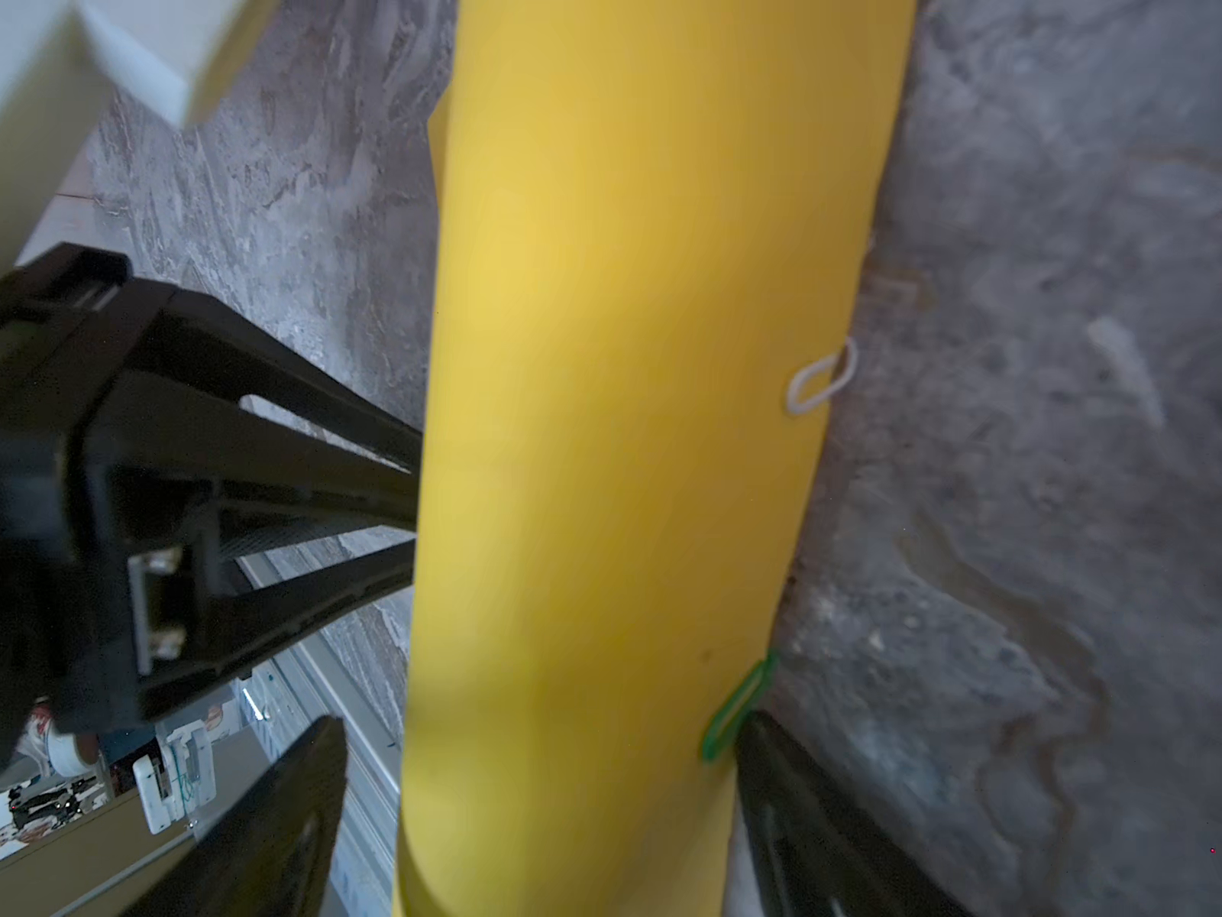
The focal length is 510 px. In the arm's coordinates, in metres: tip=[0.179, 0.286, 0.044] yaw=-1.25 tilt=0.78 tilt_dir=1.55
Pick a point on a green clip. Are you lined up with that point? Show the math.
Green clip: at (738, 707)
Going straight down, the gripper lands at: (647, 661)
Offset right in the picture ≈ 0.026 m
Offset up in the picture ≈ 0.009 m (measured parallel to the ground, though from here the point appears below the landing spot)
Picture right, in the arm's axes = (cos(yaw), sin(yaw)) = (cos(-1.25), sin(-1.25)) = (0.315, -0.949)
Picture up, in the arm's axes = (-sin(yaw), cos(yaw)) = (0.949, 0.315)
Move = offset right * picture right + offset up * picture up = 0.026 * (0.315, -0.949) + 0.009 * (0.949, 0.315) = (0.017, -0.022) m
Target = tip + move = (0.179, 0.286) + (0.017, -0.022) = (0.196, 0.264) m
Length of the move = sqrt(0.017^2 + (-0.022)^2) = 0.028 m
Lined up (within 0.02 m)? 0.028 >= 0.02, so no
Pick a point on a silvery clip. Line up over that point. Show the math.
Silvery clip: at (822, 385)
Going straight down, the gripper lands at: (647, 661)
Offset right in the picture ≈ 0.033 m
Offset up in the picture ≈ 0.063 m
Picture right, in the arm's axes = (cos(yaw), sin(yaw)) = (cos(-1.25), sin(-1.25)) = (0.315, -0.949)
Picture up, in the arm's axes = (-sin(yaw), cos(yaw)) = (0.949, 0.315)
Move = offset right * picture right + offset up * picture up = 0.033 * (0.315, -0.949) + 0.063 * (0.949, 0.315) = (0.070, -0.011) m
Target = tip + move = (0.179, 0.286) + (0.070, -0.011) = (0.249, 0.275) m
Length of the move = sqrt(0.070^2 + (-0.011)^2) = 0.071 m
Lined up before the move (within 0.02 m)? 0.071 >= 0.02, so no
